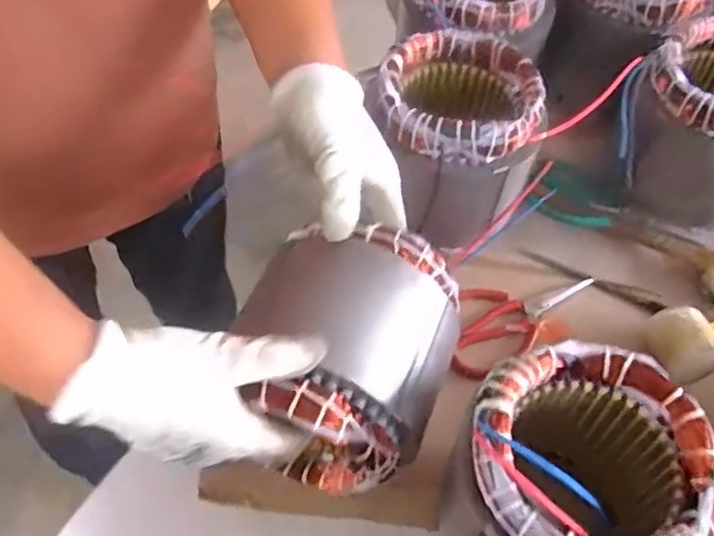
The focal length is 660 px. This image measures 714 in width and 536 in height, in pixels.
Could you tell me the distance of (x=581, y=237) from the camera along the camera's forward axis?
65.5 cm

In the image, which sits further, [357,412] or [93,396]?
[357,412]

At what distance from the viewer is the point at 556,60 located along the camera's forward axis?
2.355 feet

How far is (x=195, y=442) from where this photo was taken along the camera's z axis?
1.269 feet

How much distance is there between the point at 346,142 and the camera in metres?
0.470

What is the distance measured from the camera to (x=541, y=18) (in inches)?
25.48

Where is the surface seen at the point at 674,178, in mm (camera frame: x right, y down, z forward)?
(314, -88, 656)

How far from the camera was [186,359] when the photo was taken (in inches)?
15.35

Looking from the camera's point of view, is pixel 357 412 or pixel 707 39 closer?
pixel 357 412

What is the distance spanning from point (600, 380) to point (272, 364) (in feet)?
0.682

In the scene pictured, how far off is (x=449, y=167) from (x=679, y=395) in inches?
9.88

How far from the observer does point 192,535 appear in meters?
0.495

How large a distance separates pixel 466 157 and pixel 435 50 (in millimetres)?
123

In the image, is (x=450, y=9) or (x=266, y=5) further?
(x=450, y=9)

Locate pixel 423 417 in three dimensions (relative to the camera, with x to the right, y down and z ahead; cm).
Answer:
(4.6, 10.4, 46.2)

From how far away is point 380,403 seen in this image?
42.7 cm

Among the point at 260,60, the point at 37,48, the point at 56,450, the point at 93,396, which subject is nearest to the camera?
the point at 93,396

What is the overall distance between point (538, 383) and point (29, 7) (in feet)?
1.537

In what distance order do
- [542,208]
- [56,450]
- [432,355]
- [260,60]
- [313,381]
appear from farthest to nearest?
[56,450]
[542,208]
[260,60]
[432,355]
[313,381]

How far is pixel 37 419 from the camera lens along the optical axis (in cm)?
101.4

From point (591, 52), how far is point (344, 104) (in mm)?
346

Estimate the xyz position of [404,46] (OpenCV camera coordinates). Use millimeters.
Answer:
(41, -194, 584)

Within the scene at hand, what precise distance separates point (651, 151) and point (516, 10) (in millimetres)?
193
